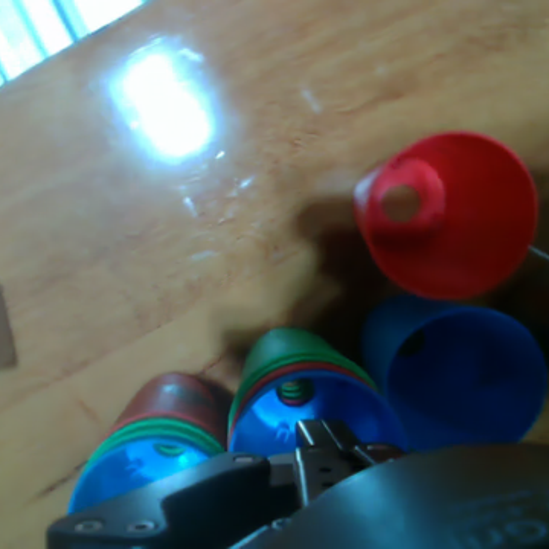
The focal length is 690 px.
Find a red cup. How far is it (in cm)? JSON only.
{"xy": [446, 205], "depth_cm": 39.8}
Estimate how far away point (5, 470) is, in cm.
43.4
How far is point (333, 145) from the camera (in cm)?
39.7
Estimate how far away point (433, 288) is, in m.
0.325
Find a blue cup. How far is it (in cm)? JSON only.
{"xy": [452, 357], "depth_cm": 39.4}
